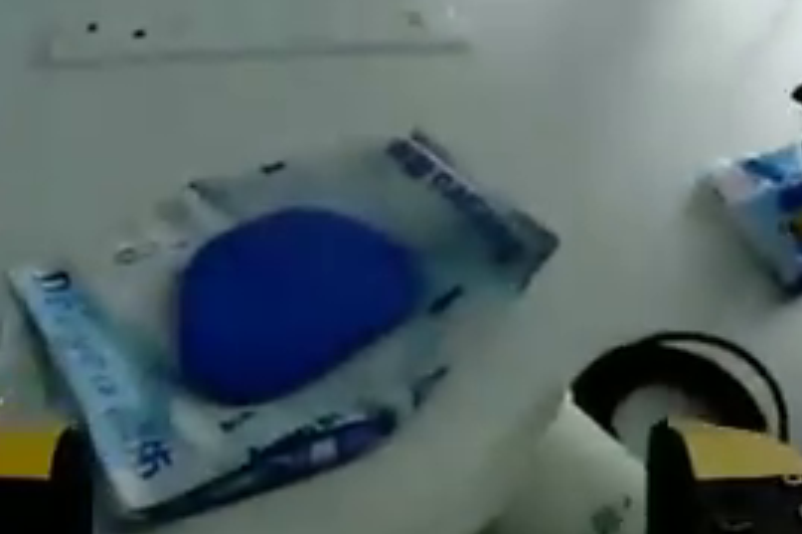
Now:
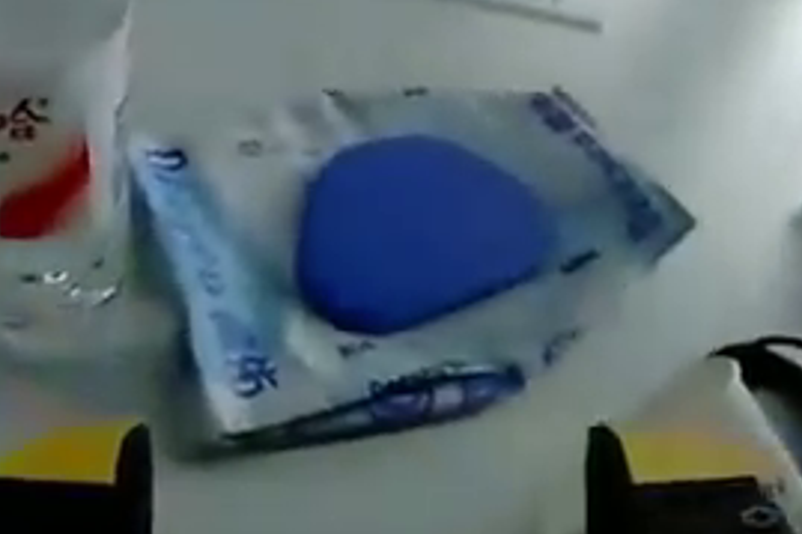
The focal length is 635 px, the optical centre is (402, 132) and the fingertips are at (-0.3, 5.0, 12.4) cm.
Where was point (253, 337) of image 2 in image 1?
[148, 425]
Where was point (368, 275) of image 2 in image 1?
[242, 353]
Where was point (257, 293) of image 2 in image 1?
[146, 385]
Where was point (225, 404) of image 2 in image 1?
[128, 486]
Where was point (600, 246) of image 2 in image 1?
[466, 280]
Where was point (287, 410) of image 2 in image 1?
[181, 484]
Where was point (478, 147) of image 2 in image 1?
[341, 207]
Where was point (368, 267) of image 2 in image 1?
[241, 345]
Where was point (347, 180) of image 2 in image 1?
[216, 268]
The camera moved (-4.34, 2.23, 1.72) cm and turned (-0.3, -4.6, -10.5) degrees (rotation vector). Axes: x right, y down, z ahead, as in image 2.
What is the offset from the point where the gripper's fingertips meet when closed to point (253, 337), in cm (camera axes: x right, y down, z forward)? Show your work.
In image 1: (148, 425)
Lens distortion: too large to triangulate
Depth ≈ 18.1 cm
Right of the camera ≈ -4.5 cm
Down from the camera ≈ 6.2 cm
From the fingertips = (right, down, depth) − fingertips = (-4.5, 6.2, 18.1) − (-0.3, 5.0, 12.4) = (-4.2, 1.2, 5.7) cm
Between the fingers? no
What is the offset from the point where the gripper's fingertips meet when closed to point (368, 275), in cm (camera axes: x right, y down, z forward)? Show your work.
In image 1: (242, 353)
Lens distortion: too large to triangulate
Depth ≈ 20.5 cm
Right of the camera = (x − centre x) × depth ÷ focal length = (368 − 402) × 20.5 ÷ 635 = -1.1 cm
Down from the camera = (y − centre y) × depth ÷ focal length = (275 − 132) × 20.5 ÷ 635 = 4.6 cm
From the fingertips = (right, down, depth) − fingertips = (-1.1, 4.6, 20.5) − (-0.3, 5.0, 12.4) = (-0.8, -0.4, 8.1) cm
Between the fingers? no
